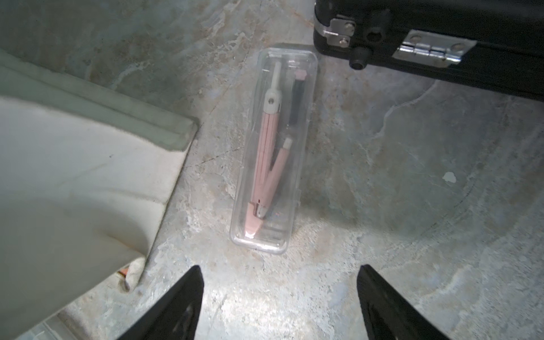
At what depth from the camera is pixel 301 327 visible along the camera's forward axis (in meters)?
0.15

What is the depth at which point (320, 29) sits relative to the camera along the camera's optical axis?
125 mm

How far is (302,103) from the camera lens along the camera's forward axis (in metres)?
0.16

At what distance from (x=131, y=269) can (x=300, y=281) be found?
0.15m

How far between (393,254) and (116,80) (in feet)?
0.91

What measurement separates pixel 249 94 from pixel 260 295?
155 mm

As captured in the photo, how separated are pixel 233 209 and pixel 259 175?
0.03m

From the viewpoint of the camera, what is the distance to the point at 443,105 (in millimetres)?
141

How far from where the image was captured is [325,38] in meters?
0.13

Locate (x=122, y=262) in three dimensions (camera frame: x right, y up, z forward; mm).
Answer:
(-116, -66, 143)

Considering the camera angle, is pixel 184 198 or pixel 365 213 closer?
pixel 365 213

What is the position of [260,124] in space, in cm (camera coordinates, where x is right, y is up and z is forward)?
(-1.4, 3.5, 16.0)

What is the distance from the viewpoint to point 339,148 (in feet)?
0.49

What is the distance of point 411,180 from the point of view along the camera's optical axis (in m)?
0.14

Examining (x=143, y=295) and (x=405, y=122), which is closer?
(x=405, y=122)

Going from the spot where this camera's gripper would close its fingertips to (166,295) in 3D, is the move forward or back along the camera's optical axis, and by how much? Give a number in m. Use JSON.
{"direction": "back", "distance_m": 0.021}

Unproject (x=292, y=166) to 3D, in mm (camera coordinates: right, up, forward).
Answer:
(13, 2, 154)

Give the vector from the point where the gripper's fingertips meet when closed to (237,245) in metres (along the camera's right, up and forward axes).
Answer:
(-0.033, -0.009, 0.063)

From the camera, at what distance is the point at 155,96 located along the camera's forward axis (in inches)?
6.85

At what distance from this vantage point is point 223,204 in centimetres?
16.2

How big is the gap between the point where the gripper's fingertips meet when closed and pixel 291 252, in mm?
59

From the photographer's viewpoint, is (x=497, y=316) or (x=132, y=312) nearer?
(x=497, y=316)

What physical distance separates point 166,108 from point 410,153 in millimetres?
205

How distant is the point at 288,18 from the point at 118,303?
10.80 inches

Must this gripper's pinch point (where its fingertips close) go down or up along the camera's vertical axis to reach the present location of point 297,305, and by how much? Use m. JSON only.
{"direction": "down", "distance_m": 0.049}
